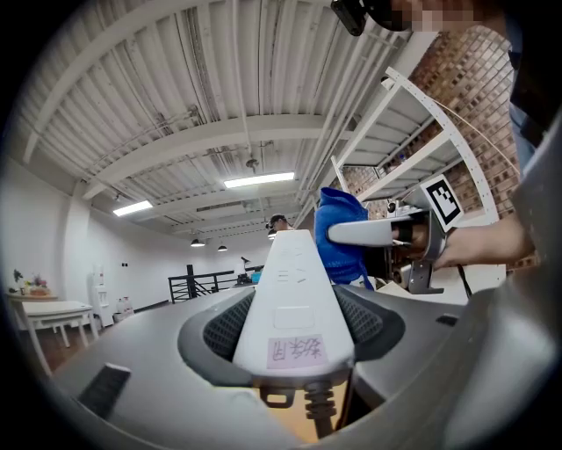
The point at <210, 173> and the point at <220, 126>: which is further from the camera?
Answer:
The point at <210, 173>
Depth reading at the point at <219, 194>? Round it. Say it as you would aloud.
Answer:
Nine feet
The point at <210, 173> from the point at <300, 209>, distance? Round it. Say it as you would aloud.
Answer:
Nine feet
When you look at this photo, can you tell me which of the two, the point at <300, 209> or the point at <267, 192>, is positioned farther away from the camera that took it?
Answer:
The point at <300, 209>
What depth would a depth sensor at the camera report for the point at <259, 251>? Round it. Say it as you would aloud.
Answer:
Fourteen feet
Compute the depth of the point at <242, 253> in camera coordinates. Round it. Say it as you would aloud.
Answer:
Fourteen feet
